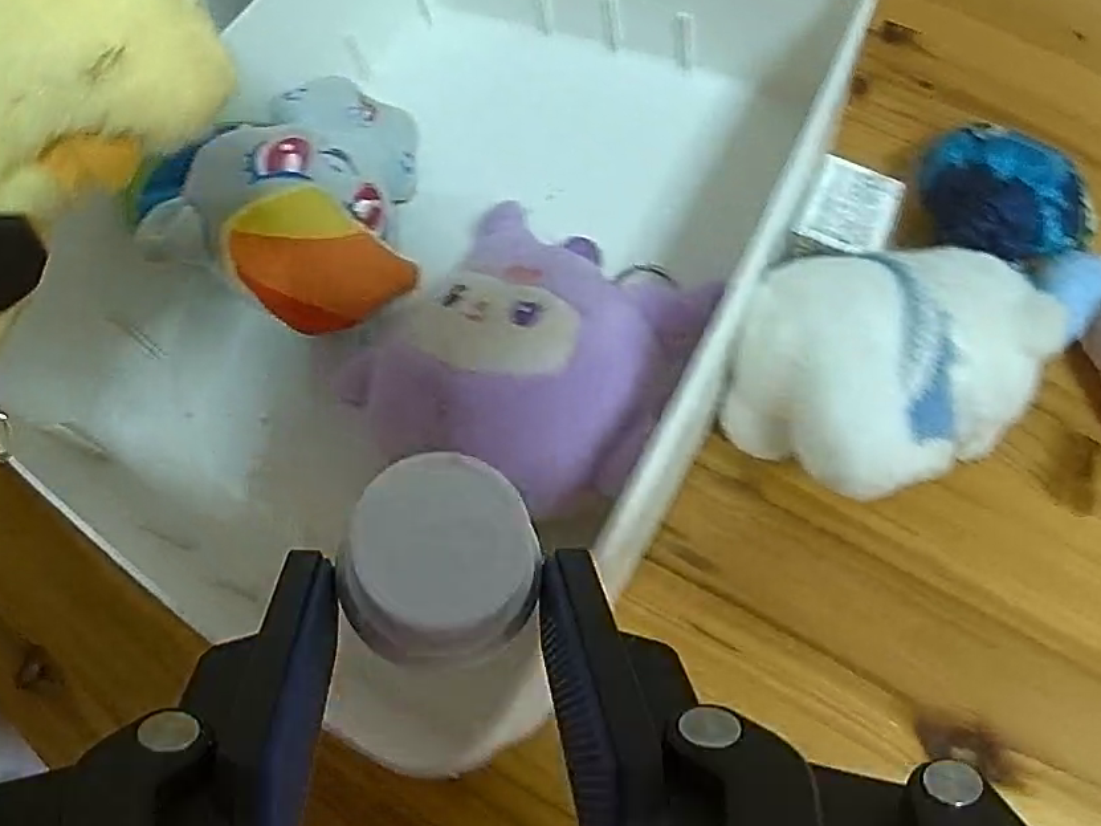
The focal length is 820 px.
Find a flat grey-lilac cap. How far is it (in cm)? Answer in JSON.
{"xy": [440, 553], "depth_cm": 11.1}
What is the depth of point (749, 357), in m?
0.224
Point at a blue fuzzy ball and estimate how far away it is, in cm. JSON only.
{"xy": [1004, 188], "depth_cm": 24.2}
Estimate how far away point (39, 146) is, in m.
0.130
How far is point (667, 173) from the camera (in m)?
0.329
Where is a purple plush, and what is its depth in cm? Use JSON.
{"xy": [521, 354], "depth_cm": 22.9}
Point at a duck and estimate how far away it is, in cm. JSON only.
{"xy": [17, 89], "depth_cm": 12.1}
